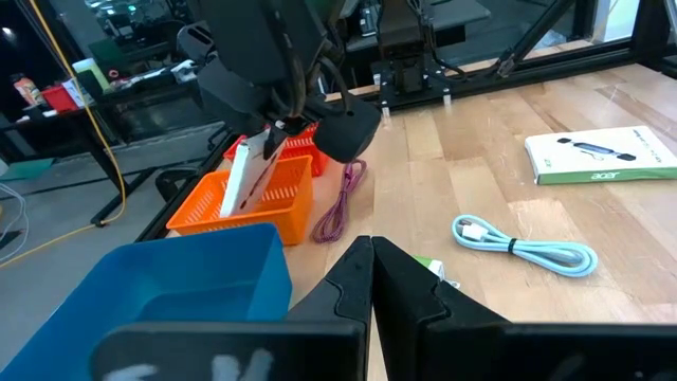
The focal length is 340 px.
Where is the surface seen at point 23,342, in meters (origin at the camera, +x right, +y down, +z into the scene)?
(-1.497, 0.699, 1.600)

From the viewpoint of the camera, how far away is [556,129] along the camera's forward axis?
442mm

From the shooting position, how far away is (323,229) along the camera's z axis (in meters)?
0.39

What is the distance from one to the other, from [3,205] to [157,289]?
162.10 inches

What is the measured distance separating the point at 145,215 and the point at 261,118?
245.1 cm

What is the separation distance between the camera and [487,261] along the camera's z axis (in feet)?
0.98

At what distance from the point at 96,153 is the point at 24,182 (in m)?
2.01

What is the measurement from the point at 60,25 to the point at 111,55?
547 mm

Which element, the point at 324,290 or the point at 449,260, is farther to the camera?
the point at 449,260

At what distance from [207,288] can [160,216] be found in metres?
0.18

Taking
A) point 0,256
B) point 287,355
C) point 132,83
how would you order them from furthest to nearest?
point 0,256, point 132,83, point 287,355

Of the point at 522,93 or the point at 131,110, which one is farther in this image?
the point at 131,110

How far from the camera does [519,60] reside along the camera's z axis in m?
0.56

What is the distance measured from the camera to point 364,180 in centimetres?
45.9

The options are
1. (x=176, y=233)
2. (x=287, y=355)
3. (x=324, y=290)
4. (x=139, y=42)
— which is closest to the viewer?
(x=287, y=355)

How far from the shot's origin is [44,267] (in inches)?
82.79

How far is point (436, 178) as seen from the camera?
0.42 metres

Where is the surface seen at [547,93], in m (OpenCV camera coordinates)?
(0.323, -0.158, 0.533)

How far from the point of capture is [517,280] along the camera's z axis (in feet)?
0.90

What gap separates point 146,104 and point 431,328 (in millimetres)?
4030

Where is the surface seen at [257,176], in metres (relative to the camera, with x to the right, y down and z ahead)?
(-0.090, -0.019, 0.368)

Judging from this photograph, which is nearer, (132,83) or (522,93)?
(522,93)

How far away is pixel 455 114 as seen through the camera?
551 mm
